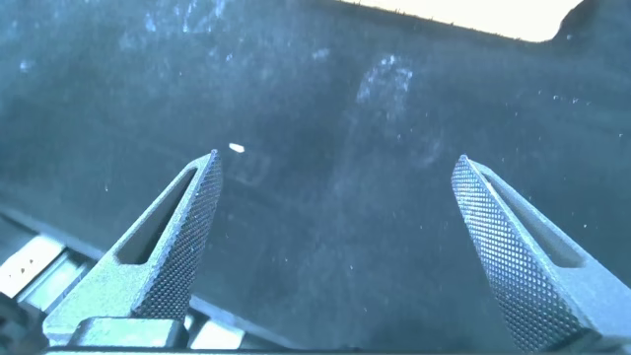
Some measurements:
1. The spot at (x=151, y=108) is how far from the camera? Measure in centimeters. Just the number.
47.2
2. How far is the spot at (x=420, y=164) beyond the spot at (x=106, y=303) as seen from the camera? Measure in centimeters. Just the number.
31.8
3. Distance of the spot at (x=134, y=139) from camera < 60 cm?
yes
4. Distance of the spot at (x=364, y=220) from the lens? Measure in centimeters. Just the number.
37.9
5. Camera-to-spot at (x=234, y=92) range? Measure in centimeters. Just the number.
45.9
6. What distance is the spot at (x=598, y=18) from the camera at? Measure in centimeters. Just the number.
41.4
